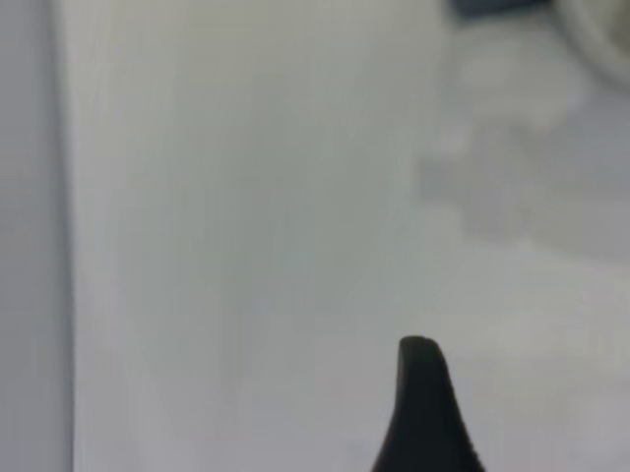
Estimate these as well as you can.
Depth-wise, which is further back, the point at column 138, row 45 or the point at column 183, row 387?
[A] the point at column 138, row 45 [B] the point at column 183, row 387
B

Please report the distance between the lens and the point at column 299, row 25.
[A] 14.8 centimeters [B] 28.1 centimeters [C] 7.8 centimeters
B

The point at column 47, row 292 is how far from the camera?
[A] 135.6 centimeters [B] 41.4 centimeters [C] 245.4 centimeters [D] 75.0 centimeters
B

